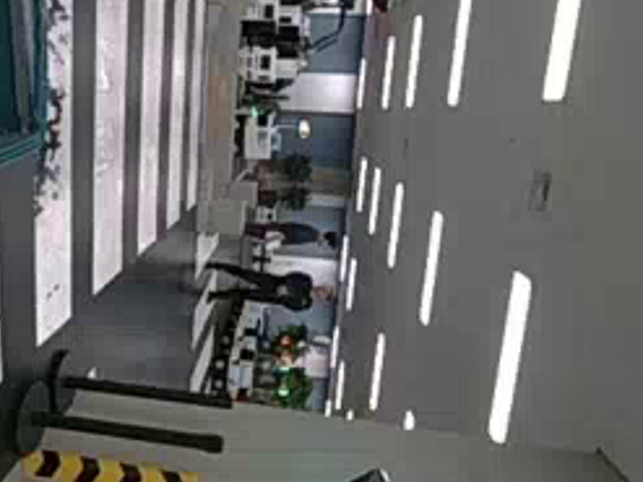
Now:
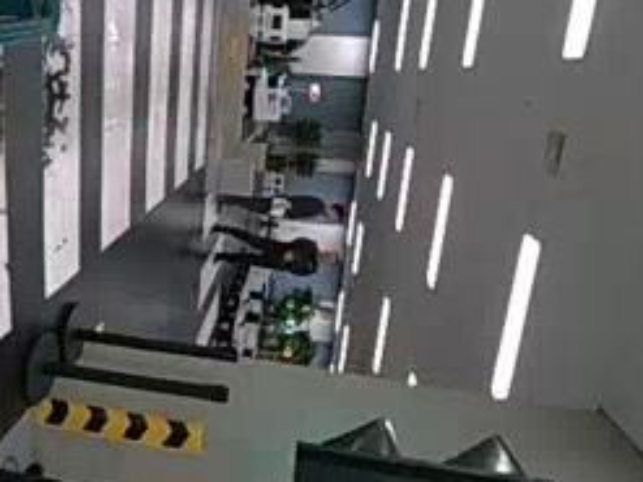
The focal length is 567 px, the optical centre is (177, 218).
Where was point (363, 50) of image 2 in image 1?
[350, 87]
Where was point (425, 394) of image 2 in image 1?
[421, 438]
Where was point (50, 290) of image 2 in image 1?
[42, 338]
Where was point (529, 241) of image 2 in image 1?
[520, 279]
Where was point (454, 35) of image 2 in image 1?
[438, 75]
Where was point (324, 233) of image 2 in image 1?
[317, 267]
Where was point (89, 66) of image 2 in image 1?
[80, 114]
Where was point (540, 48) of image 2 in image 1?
[523, 89]
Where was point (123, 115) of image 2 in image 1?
[114, 161]
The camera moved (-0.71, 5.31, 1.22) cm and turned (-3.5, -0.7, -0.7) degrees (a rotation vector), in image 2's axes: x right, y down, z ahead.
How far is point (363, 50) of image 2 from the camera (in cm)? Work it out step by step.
In image 1: (350, 87)
Lens distortion: small
With the camera's turn undone = (350, 87) rotated by (3.5, 0.7, 0.7) degrees = (362, 52)
Disparity in y = 52 − 50 = 2 px, too small to triangulate
Depth ≈ 1215.6 cm
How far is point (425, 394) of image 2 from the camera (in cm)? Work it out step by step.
In image 1: (421, 438)
Lens distortion: small
With the camera's turn undone = (421, 438) rotated by (3.5, 0.7, 0.7) degrees = (421, 403)
Disparity in y = 403 − 394 = 9 px, too small to triangulate
Depth ≈ 291.2 cm
